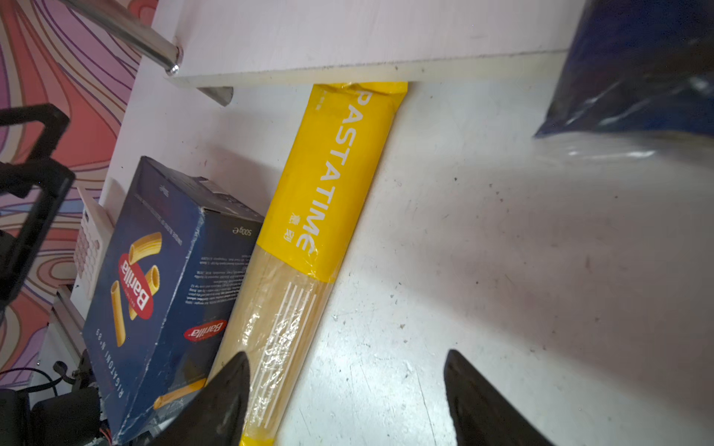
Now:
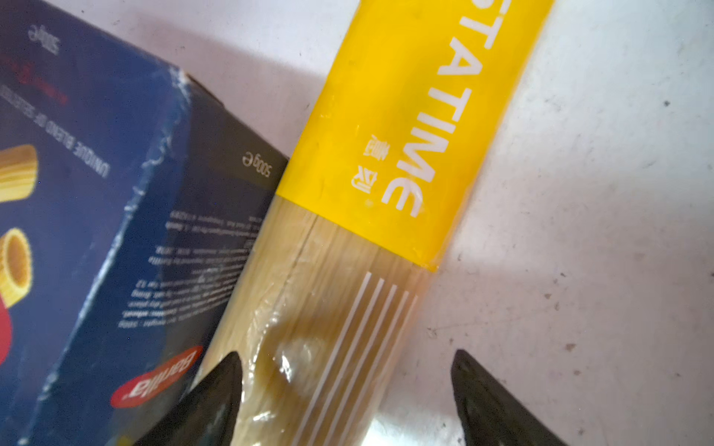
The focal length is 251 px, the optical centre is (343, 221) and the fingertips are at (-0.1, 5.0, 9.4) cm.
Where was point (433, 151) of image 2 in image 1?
[318, 219]
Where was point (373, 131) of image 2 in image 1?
[293, 210]
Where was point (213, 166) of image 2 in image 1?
[218, 237]
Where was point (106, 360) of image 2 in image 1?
[181, 317]
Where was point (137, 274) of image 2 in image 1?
[190, 282]
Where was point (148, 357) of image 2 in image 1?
[198, 318]
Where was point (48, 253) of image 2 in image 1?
[163, 274]
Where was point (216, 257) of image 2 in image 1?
[225, 275]
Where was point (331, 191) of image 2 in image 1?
[275, 242]
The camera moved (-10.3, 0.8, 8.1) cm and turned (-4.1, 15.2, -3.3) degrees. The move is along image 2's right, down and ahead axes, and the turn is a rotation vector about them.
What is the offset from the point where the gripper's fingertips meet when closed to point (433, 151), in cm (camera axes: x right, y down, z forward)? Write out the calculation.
Same point in image 1: (318, 219)
Lens distortion: small
Without the rotation = (318, 219) rotated by (4.1, -15.2, 3.3) degrees = (248, 197)
Shift in x = 248 − 433 = -185 px
Pixels from centre = 248 − 343 = -95 px
Depth = (focal length × move right − pixels from centre × move ahead) / shift = (251 × (-10.3) − (-95) × 8.1) / (-185) = (-2585.3 − (-769.5)) / (-185) = -1815.8 / (-185) = 9.8 cm
Right of the camera = (x − centre x) × depth / focal length = (433 − 343) × 9.8 / 251 = 3.5 cm
Down from the camera = (y − centre y) × depth / focal length = (151 − 221) × 9.8 / 251 = -2.7 cm
Offset = (right, down, depth) − fingertips = (3.5, -2.7, 9.8) − (-0.1, 5.0, 9.4) = (3.6, -7.7, 0.4) cm
Between the fingers? no
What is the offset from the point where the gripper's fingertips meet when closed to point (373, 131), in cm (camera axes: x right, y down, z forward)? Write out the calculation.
Same point in image 1: (293, 210)
Lens distortion: small
Without the rotation = (293, 210) rotated by (4.1, -15.2, 3.3) degrees = (219, 185)
Shift in x = 219 − 373 = -154 px
Pixels from centre = 219 − 343 = -124 px
Depth = (focal length × move right − pixels from centre × move ahead) / shift = (251 × (-10.3) − (-124) × 8.1) / (-154) = (-2585.3 − (-1004.4)) / (-154) = -1580.9 / (-154) = 10.3 cm
Right of the camera ≈ 1.2 cm
Down from the camera ≈ -3.5 cm
Offset = (right, down, depth) − fingertips = (1.2, -3.5, 10.3) − (-0.1, 5.0, 9.4) = (1.3, -8.5, 0.9) cm
Between the fingers? no
